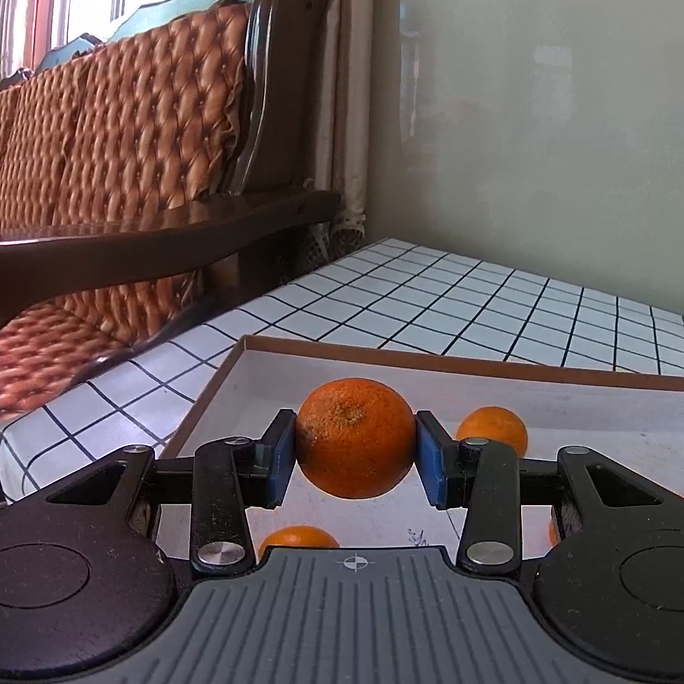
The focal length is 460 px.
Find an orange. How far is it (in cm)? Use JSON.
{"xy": [354, 425], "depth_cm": 12.8}
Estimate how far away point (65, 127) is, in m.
0.765
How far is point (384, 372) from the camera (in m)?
0.269
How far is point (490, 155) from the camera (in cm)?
58.4
